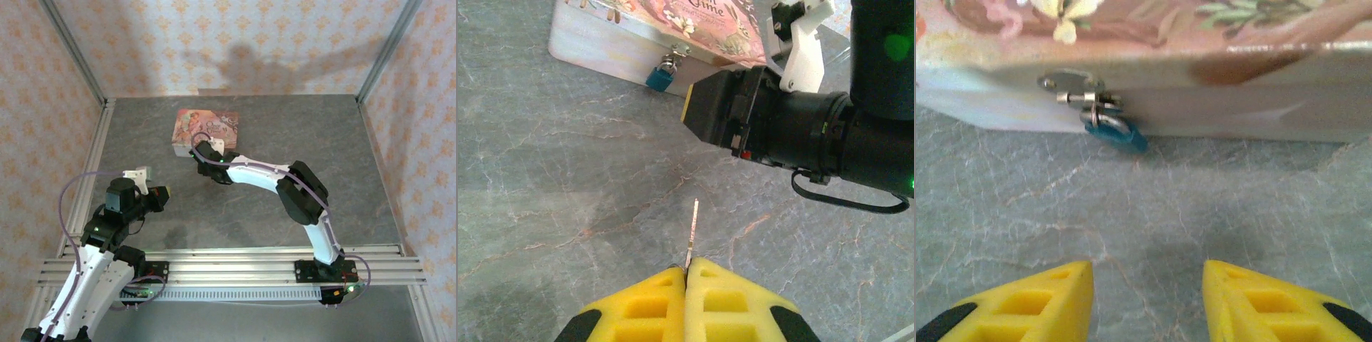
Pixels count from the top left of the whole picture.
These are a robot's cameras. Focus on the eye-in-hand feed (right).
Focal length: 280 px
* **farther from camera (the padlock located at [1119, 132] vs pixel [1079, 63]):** the padlock located at [1119, 132]
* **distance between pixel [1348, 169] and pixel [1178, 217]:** 3.4 inches
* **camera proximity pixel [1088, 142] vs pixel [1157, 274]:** pixel [1157, 274]
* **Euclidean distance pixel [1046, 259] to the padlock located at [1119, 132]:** 3.7 inches
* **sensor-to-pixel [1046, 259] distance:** 6.5 inches
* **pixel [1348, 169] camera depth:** 5.3 inches
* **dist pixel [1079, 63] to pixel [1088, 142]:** 3.6 inches
